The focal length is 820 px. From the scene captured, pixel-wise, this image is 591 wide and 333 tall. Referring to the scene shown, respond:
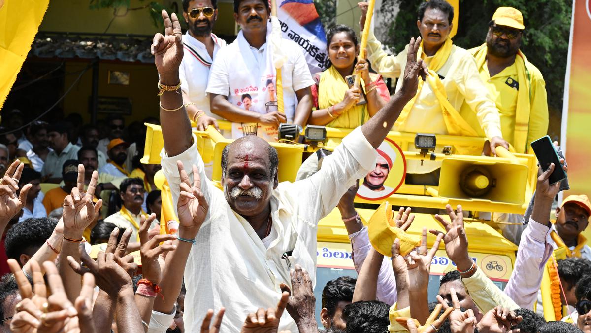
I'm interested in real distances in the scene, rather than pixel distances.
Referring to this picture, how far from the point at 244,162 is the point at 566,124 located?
438 centimetres

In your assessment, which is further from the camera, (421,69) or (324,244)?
(324,244)

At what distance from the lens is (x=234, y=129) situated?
5539 millimetres

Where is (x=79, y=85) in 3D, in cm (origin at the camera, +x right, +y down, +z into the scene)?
(-366, -137, 1395)

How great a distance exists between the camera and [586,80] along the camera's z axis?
7098mm

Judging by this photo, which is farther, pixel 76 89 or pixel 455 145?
pixel 76 89

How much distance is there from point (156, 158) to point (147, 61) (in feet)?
20.6

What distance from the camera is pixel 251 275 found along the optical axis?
136 inches

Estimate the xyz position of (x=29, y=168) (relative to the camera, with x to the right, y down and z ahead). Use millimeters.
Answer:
(-2387, 18, 7387)

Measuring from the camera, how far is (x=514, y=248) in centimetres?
494

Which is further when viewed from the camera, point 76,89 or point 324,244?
point 76,89

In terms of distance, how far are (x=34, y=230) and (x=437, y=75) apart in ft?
9.67

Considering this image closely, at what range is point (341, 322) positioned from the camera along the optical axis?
4.07 metres

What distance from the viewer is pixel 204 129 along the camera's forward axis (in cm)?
517

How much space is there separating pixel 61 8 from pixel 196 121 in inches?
329

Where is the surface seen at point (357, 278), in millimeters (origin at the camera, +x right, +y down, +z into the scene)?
(312, 565, 4160)

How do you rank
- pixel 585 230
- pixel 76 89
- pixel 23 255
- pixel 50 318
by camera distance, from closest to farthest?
pixel 50 318
pixel 23 255
pixel 585 230
pixel 76 89

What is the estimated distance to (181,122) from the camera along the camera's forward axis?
3434 millimetres

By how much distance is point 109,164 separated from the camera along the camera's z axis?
8.79 meters

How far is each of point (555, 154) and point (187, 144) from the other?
186 centimetres

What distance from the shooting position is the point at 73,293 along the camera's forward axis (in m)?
3.29

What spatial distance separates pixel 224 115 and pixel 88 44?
6.28 metres

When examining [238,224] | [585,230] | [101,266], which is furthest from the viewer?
[585,230]
